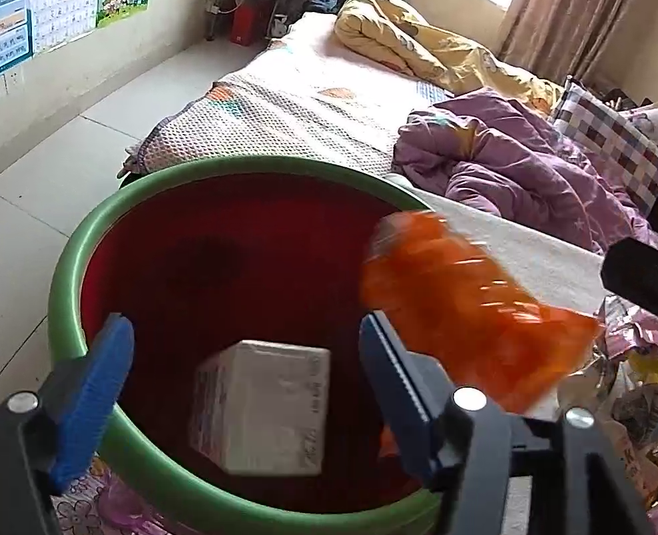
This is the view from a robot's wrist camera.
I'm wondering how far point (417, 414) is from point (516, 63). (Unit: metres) 3.005 m
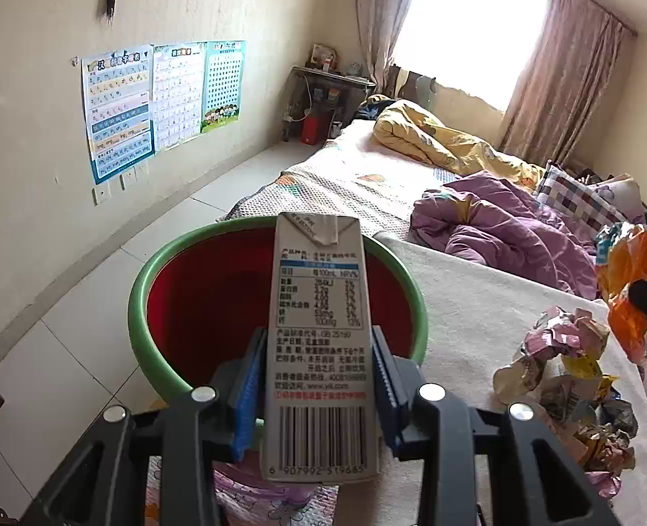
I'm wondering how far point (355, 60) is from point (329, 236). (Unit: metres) 2.983 m
